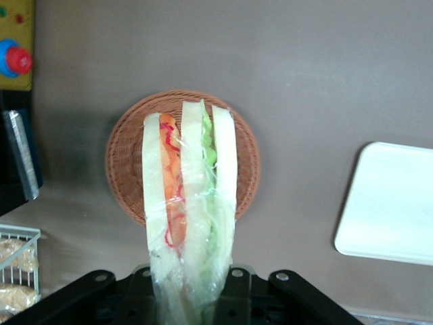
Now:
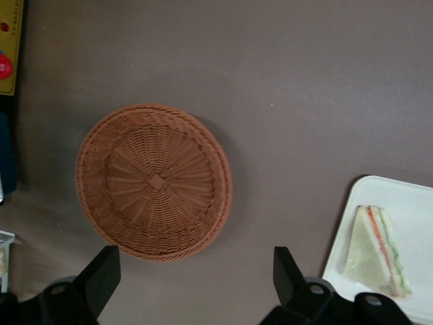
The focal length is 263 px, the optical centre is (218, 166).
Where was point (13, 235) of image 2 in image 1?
[38, 231]
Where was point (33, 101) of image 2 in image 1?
[49, 95]
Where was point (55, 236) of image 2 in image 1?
[82, 227]
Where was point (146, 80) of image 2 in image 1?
[167, 66]
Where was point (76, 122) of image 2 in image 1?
[97, 113]
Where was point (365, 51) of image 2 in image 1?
[370, 30]
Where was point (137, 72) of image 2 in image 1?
[156, 59]
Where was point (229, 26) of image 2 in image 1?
[245, 10]
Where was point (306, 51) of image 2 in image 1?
[318, 32]
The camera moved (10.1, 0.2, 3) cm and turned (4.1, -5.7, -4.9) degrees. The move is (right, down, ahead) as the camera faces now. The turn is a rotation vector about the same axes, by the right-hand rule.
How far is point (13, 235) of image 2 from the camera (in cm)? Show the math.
In image 1: (38, 231)
Lens distortion: small
With the camera's turn undone = (38, 231) rotated by (-4.1, 5.7, 4.9) degrees = (66, 233)
Shift in x = 66 − 13 = 53 px
Pixels from centre = 66 − 218 = -152 px
Depth = (focal length × move right − pixels from centre × move ahead) ÷ shift = (263 × 10.1 − (-152) × 3) ÷ 53 = (2656.3 − (-456)) ÷ 53 = 3112.3 ÷ 53 = 58.7 cm
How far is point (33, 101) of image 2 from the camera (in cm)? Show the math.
In image 1: (49, 95)
Lens distortion: small
With the camera's turn undone = (49, 95) rotated by (-4.1, 5.7, 4.9) degrees = (92, 106)
Shift in x = 92 − 33 = 59 px
Pixels from centre = 92 − 218 = -126 px
Depth = (focal length × move right − pixels from centre × move ahead) ÷ shift = (263 × 10.1 − (-126) × 3) ÷ 59 = (2656.3 − (-378)) ÷ 59 = 3034.3 ÷ 59 = 51.4 cm
